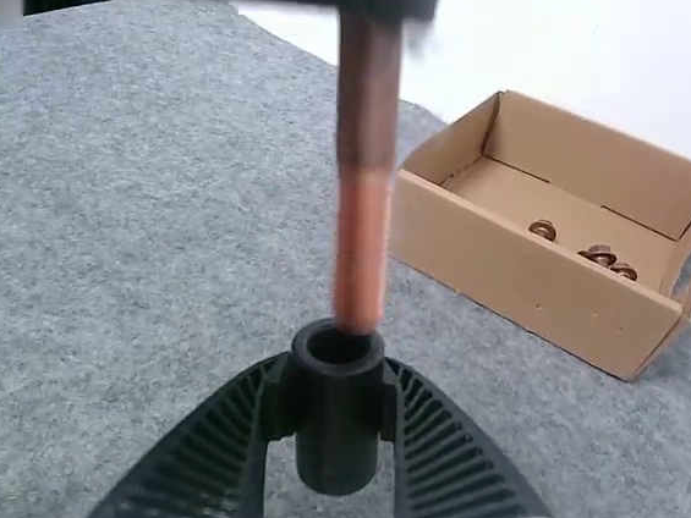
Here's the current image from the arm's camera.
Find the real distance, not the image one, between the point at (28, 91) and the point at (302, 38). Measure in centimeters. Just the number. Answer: 28.8
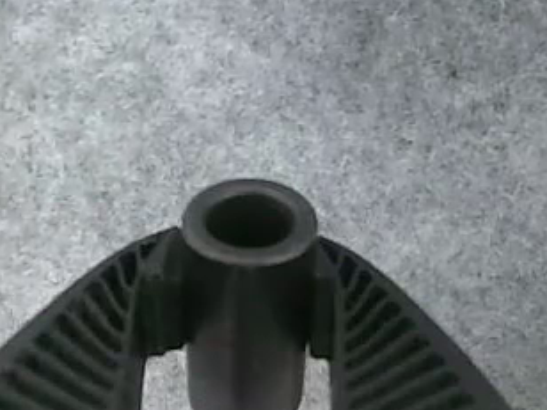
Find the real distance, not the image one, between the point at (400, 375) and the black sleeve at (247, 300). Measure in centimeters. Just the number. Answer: 2.6
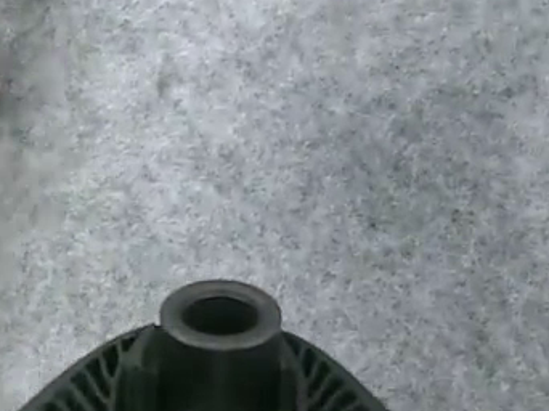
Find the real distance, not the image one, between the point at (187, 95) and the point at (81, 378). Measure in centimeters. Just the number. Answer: 14.1
